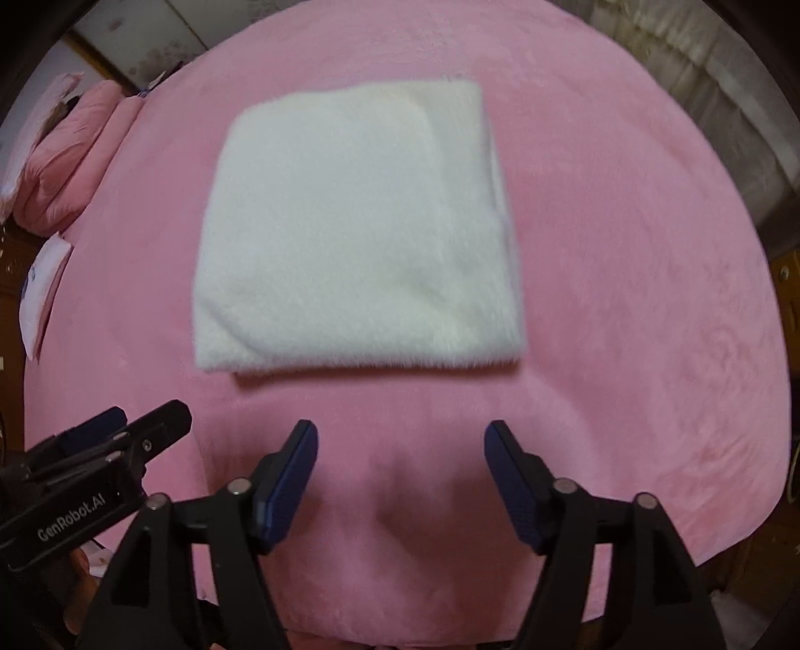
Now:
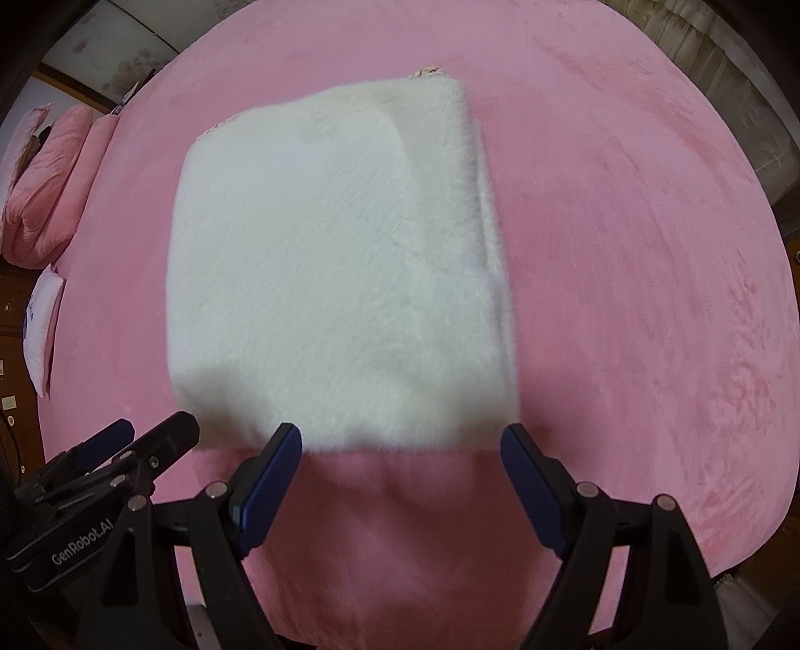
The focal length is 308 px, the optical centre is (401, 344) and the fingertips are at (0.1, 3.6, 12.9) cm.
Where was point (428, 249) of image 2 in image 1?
[450, 196]
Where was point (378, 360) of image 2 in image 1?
[403, 276]
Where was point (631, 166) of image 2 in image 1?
[620, 163]
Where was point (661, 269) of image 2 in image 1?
[643, 241]
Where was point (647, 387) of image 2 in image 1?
[636, 331]
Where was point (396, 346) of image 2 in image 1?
[420, 266]
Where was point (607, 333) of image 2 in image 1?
[598, 282]
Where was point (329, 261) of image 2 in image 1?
[363, 205]
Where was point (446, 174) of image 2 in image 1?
[466, 148]
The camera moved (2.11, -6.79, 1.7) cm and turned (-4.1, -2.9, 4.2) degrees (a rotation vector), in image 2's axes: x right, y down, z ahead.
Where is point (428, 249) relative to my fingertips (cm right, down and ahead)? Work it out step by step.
In image 1: (450, 196)
Lens distortion: too large to triangulate
Depth ≈ 18.4 cm
Right of the camera ≈ 1.6 cm
Down from the camera ≈ -5.9 cm
From the fingertips = (right, down, depth) − fingertips = (1.6, -5.9, 18.4) − (0.1, 3.6, 12.9) = (1.5, -9.5, 5.5) cm
Between the fingers? no
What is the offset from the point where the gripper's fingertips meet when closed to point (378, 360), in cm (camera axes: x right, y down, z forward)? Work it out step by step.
In image 1: (403, 276)
Lens distortion: small
Corrected for the turn = (403, 276) rotated by (4.1, 2.9, -4.2) degrees = (413, 252)
Disparity in y = 252 − 360 = -108 px
Pixels from centre = 252 − 344 = -92 px
Depth = (focal length × move down − pixels from centre × move ahead) / disparity = (308 × (-6.79) − (-92) × 1.7) / (-108) = (-2091.32 − (-156.4)) / (-108) = -1934.92 / (-108) = 17.9 cm
Right of the camera = (x − centre x) × depth / focal length = (378 − 401) × 17.9 / 308 = -1.3 cm
Down from the camera = (y − centre y) × depth / focal length = (360 − 344) × 17.9 / 308 = 0.9 cm
From the fingertips = (right, down, depth) − fingertips = (-1.3, 0.9, 17.9) − (0.1, 3.6, 12.9) = (-1.4, -2.7, 5.0) cm
Between the fingers? no
